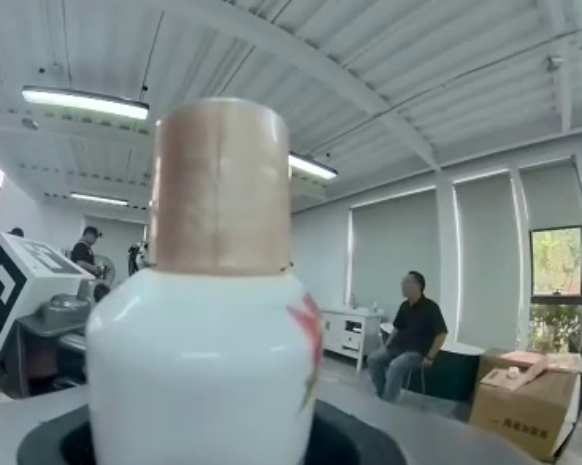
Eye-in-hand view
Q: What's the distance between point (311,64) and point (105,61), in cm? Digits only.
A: 178.8
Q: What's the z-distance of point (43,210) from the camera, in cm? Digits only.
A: 384.7
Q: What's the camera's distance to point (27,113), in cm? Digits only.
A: 167.7
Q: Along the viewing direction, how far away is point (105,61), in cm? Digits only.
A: 151.9
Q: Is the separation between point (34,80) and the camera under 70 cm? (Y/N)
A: N.
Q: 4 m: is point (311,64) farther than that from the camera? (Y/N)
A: N.
